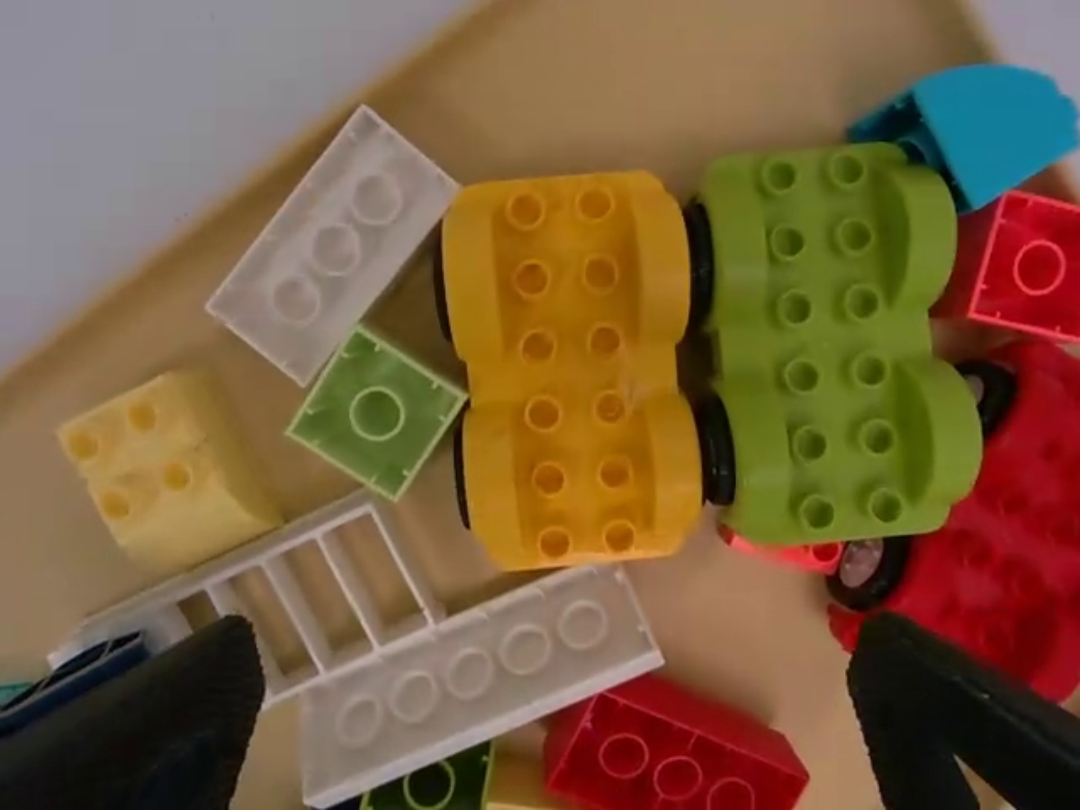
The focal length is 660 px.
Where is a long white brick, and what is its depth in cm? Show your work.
Position in the image: (491, 677)
Edge pixels: (302, 748), (640, 607)
Apparent span = √((640 − 302)² + (748 − 607)²) = 366 px
Actual span ≈ 9.7 cm
Distance from the camera = focal length × actual span ÷ apparent span = 660 × 9.7 ÷ 366 = 17.5 cm
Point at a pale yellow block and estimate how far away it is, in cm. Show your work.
Position in the image: (162, 471)
Edge pixels: (127, 390), (211, 558)
Apparent span = √((211 − 127)² + (558 − 390)²) = 188 px
Actual span ≈ 4.9 cm
Distance from the camera = focal length × actual span ÷ apparent span = 660 × 4.9 ÷ 188 = 17.2 cm
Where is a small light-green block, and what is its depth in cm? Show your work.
Position in the image: (375, 410)
Edge pixels: (319, 376), (432, 450)
Apparent span = √((432 − 319)² + (450 − 376)²) = 135 px
Actual span ≈ 3.3 cm
Distance from the camera = focal length × actual span ÷ apparent span = 660 × 3.3 ÷ 135 = 16.1 cm
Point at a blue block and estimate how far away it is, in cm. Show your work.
Position in the image: (988, 134)
Edge pixels: (934, 75), (1006, 191)
Apparent span = √((1006 − 934)² + (191 − 75)²) = 137 px
Actual span ≈ 3.2 cm
Distance from the camera = focal length × actual span ÷ apparent span = 660 × 3.2 ÷ 137 = 15.4 cm
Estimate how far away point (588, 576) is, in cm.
18.4
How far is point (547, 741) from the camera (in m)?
0.187
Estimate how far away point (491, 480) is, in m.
0.158
